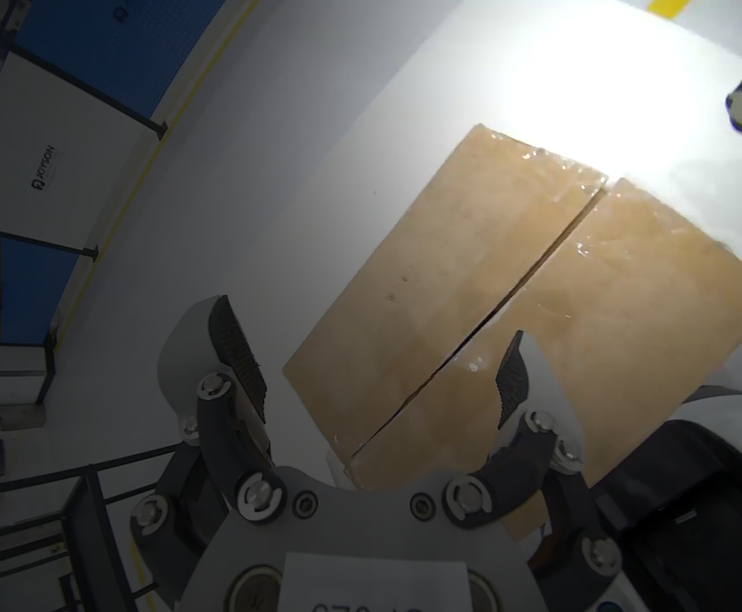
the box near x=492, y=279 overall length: 0.309 m
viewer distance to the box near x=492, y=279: 0.218 m
